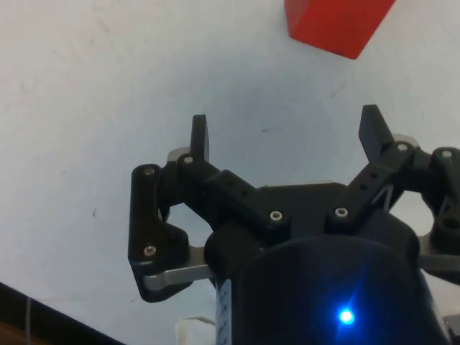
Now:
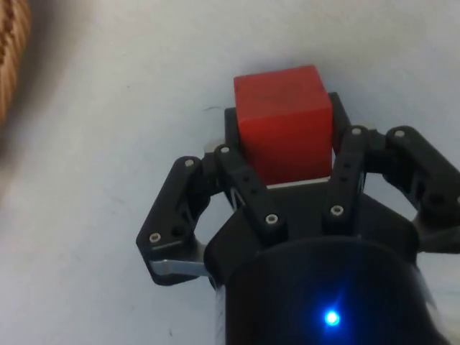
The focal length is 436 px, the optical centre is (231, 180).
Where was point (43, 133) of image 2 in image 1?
out of view
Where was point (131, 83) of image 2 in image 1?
out of view
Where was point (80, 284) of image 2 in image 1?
[16, 124]
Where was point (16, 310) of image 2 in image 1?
out of view
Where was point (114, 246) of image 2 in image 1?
[77, 86]
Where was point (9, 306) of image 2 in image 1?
out of view
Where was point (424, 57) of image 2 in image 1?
out of view
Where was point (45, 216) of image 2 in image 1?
[7, 19]
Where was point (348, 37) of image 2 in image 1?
out of view
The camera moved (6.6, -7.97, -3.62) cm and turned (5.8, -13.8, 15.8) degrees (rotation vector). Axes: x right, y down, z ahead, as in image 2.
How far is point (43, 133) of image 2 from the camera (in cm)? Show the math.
Same point in image 1: out of view, so can't triangulate
Estimated depth ≈ 33.8 cm
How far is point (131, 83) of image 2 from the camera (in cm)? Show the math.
Same point in image 1: out of view, so can't triangulate
Estimated depth ≈ 31.0 cm
